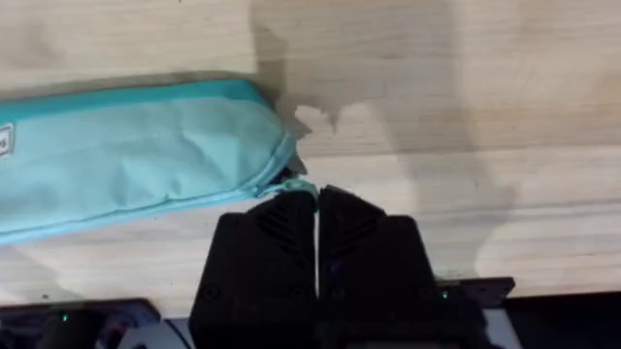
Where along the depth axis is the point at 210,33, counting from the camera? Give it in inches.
8.5 inches.

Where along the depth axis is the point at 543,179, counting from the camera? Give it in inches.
13.3 inches.

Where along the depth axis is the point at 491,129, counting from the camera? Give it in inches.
11.3 inches.

